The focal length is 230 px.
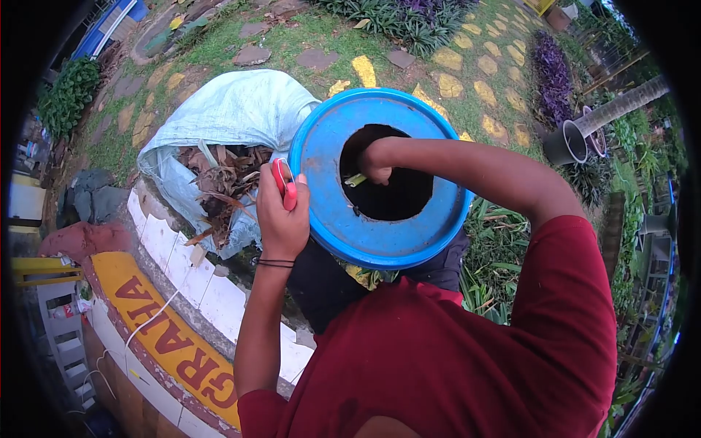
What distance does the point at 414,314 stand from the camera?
1.058ft

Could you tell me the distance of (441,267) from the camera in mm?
561

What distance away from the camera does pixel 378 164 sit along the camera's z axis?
33.8 cm

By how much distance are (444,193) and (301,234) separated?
24.2cm

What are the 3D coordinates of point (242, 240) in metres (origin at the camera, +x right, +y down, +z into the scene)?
(-0.311, 0.044, 0.570)

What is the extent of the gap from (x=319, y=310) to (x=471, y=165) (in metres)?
0.471

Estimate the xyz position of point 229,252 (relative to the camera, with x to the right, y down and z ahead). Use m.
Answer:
(-0.368, 0.080, 0.586)

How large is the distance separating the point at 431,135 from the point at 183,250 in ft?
3.895

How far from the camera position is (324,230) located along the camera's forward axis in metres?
0.309

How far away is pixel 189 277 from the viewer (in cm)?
89.8

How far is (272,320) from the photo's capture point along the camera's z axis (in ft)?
0.999

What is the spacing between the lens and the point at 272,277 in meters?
0.293

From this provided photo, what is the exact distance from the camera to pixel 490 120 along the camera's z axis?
1.253 metres

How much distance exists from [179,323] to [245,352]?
0.950 metres

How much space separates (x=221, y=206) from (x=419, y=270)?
0.572m

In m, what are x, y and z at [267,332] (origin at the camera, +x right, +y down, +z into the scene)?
(-0.132, 0.166, 0.299)

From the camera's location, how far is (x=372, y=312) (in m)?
0.392

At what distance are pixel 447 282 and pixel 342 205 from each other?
39.0 cm
